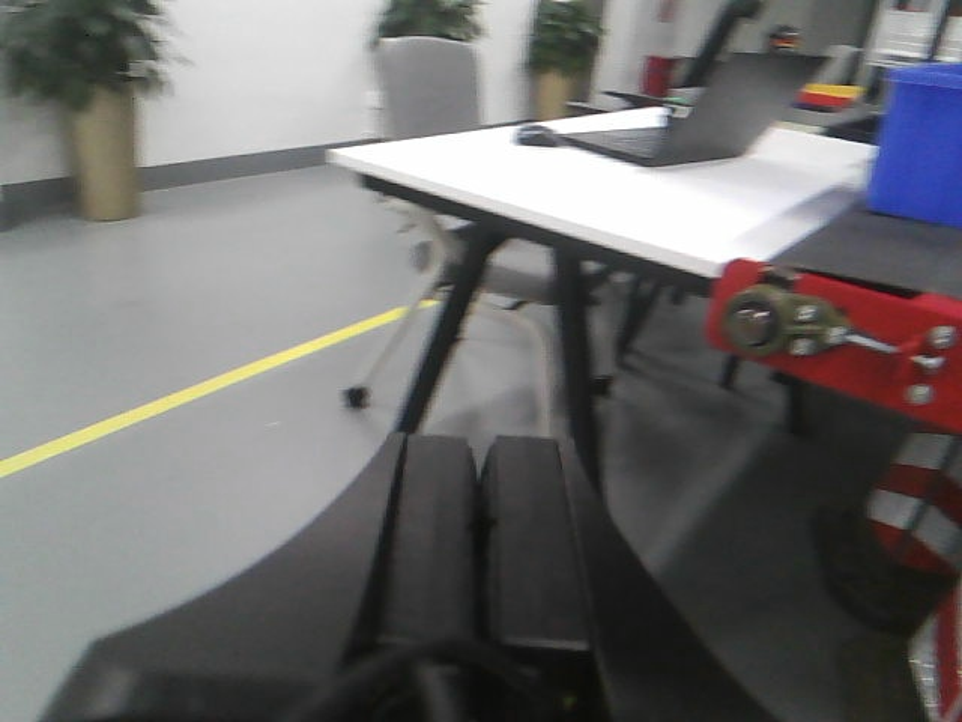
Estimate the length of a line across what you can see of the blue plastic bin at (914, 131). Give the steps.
Physical size ≈ 18.3 cm
Endpoints: (914, 66), (914, 217)
Size in the image = 217 - 66 = 151 px
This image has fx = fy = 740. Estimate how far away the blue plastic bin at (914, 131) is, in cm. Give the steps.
Distance = focal length × physical size / size in the image = 740 × 18.3 / 151 = 89.7 cm
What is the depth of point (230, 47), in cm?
332.0
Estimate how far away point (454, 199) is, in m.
1.06
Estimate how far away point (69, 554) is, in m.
1.33
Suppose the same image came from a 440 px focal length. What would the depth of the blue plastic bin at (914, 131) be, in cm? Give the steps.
Distance = focal length × physical size / size in the image = 440 × 18.3 / 151 = 53.3 cm
